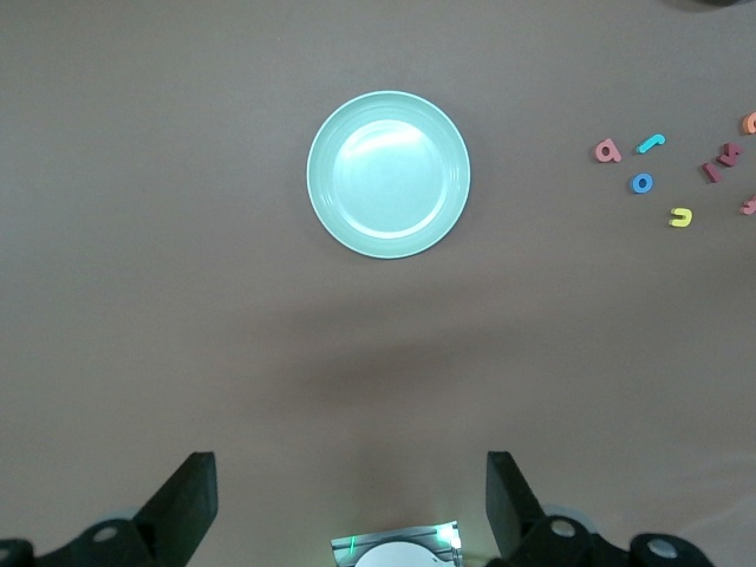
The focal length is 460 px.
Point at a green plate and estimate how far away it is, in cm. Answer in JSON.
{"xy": [386, 162], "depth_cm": 57.0}
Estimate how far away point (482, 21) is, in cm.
54.0
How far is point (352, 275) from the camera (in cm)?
60.5
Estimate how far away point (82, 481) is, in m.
0.67
